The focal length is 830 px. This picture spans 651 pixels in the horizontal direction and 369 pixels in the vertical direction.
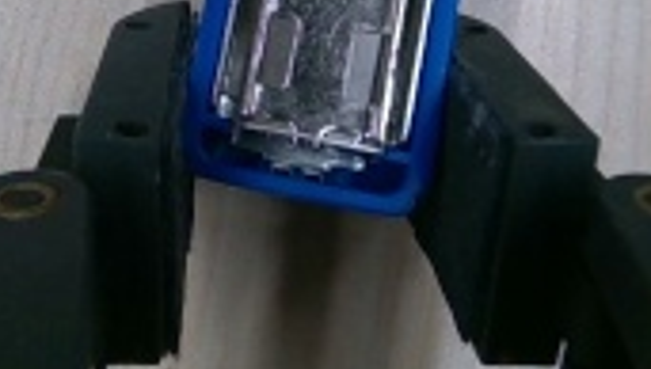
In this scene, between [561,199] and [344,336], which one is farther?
[344,336]

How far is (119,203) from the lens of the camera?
0.245ft

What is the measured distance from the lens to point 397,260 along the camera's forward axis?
0.379ft

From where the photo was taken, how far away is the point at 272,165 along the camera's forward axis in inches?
3.54

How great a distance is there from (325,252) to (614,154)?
0.042m

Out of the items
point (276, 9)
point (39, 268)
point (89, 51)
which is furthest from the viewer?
point (89, 51)

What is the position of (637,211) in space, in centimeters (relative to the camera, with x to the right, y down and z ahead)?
(2.6, 0.2, 7.4)

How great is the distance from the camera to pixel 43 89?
0.110m

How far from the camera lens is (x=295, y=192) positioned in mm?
89

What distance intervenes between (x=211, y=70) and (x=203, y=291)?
0.120ft

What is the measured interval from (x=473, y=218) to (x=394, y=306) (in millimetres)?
35

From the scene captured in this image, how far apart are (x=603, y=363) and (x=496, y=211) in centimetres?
1.6

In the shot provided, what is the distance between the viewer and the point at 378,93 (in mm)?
89

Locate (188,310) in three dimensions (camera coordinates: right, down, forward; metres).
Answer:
(-0.019, 0.017, 0.113)

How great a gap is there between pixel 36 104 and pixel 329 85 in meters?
0.046

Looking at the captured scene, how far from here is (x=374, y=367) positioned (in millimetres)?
115

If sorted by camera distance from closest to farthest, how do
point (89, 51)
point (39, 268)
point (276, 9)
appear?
point (39, 268), point (276, 9), point (89, 51)

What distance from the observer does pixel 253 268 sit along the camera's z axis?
0.114 meters

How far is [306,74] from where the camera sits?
3.50 inches

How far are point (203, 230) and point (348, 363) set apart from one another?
2.6 cm

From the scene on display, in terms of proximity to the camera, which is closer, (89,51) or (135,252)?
(135,252)

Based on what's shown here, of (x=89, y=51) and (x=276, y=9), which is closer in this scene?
(x=276, y=9)

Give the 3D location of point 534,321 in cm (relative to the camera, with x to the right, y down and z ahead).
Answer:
(2.0, 1.3, 8.5)
